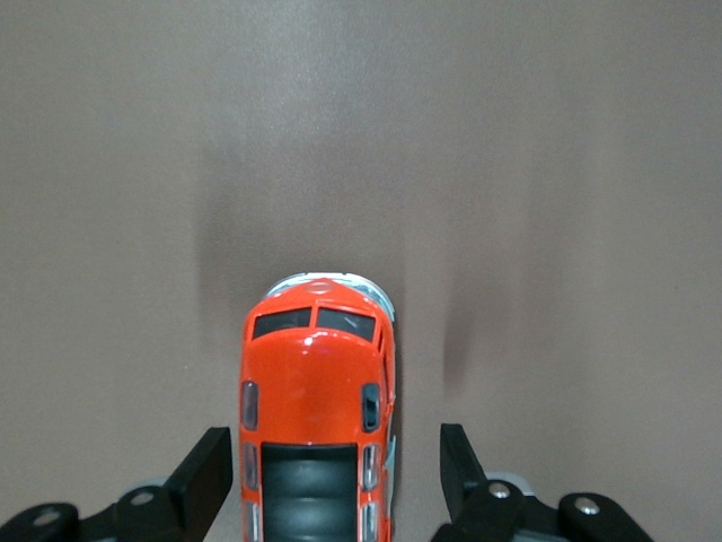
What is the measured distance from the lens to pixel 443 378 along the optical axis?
175mm

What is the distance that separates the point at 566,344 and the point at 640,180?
6.9 cm

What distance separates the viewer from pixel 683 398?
176mm

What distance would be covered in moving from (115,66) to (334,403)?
0.485 feet

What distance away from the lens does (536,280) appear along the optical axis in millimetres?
171

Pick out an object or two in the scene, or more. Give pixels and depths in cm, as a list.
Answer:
- bus [316,390]: 12.3 cm

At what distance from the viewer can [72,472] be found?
179mm

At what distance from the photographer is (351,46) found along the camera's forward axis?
0.530ft

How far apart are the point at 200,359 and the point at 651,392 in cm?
18.2

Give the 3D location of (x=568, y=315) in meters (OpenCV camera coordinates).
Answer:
(0.080, 0.016, 0.172)

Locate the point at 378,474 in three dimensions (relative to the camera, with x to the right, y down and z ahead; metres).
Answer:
(0.004, 0.059, 0.129)

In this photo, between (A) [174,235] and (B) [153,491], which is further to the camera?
(A) [174,235]

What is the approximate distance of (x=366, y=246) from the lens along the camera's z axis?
6.67 inches

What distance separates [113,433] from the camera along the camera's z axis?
17.7cm

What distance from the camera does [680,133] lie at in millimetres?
165

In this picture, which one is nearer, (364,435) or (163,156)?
(364,435)

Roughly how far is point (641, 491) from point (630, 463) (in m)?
0.01
